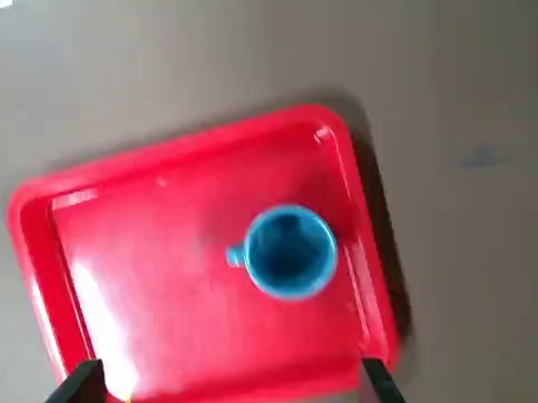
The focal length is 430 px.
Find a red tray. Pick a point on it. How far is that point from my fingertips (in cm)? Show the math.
Where the fingertips would meet: pixel (236, 362), depth ≈ 15.6 cm
Red tray: pixel (123, 236), depth ≈ 43.3 cm
Ahead = object depth − fingertip depth = 43.3 − 15.6 = 27.7 cm
Right of the fingertips ≈ -12.9 cm
Down from the fingertips ≈ -2.9 cm
Total distance = √(ahead² + right² + down²) = √(27.7² + (-12.9)² + (-2.9)²) = 30.7 cm
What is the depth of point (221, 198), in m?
0.420
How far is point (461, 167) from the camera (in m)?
0.400
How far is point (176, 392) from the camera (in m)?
0.446
